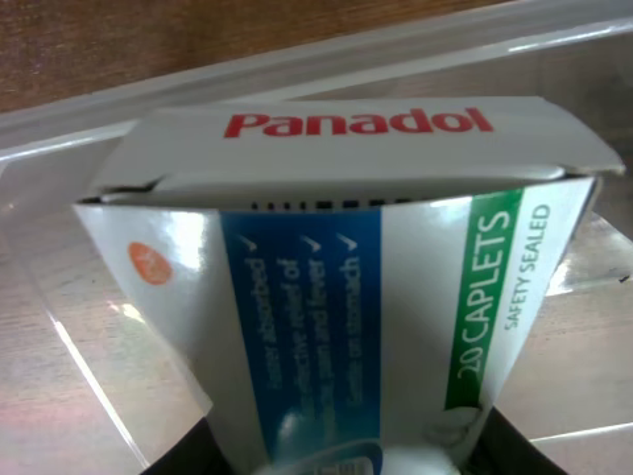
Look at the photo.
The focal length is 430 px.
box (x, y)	<356, 251>
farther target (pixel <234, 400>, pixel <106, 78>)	pixel <106, 78>
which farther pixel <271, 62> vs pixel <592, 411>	pixel <592, 411>
